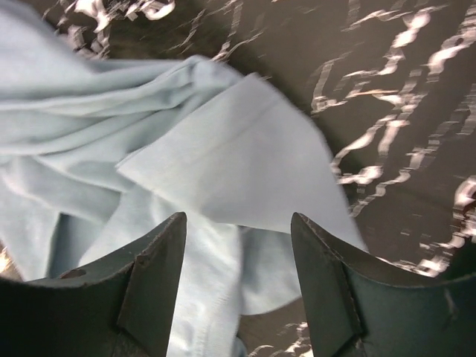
gripper pushed 20 cm where it points... still short of the cloth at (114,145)? Answer yes or no. no
Looking at the image, how far left or right of the fingertips is the cloth? left 8.9 cm
